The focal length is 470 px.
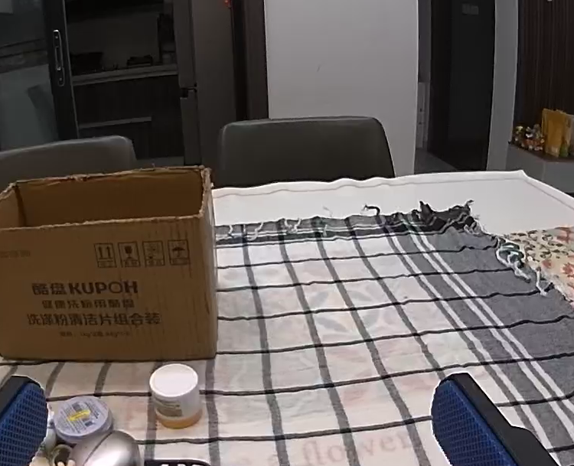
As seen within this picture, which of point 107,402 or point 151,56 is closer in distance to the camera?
point 107,402

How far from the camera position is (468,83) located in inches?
126.88

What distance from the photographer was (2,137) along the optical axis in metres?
1.597

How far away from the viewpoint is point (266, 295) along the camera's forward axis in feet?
1.797

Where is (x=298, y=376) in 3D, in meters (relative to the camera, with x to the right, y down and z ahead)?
(0.012, 0.131, 0.421)

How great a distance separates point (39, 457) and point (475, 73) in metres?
3.497

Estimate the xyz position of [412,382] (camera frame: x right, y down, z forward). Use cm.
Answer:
(11.7, 13.5, 40.6)

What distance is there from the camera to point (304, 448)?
34.1 centimetres

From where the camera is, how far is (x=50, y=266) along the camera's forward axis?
0.368 metres

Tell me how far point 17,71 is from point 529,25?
278.0 cm

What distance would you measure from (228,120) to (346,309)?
148.9cm

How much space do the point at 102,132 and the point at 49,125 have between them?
1.871m

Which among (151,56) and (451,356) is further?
(151,56)

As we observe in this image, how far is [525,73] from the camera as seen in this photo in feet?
8.440

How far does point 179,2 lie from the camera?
167.8 cm

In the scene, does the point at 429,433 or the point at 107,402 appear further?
the point at 107,402

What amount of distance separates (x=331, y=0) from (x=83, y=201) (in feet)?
4.514

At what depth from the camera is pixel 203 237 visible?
0.382 metres

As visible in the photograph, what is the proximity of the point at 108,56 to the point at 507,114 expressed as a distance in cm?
301.1

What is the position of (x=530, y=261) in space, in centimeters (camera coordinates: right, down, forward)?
(35.2, 3.8, 61.5)

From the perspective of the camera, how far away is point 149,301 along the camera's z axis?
39.7 cm

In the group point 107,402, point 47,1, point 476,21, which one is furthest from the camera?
point 476,21

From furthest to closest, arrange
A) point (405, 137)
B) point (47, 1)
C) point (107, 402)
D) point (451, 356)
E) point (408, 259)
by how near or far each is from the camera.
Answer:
1. point (405, 137)
2. point (47, 1)
3. point (408, 259)
4. point (451, 356)
5. point (107, 402)
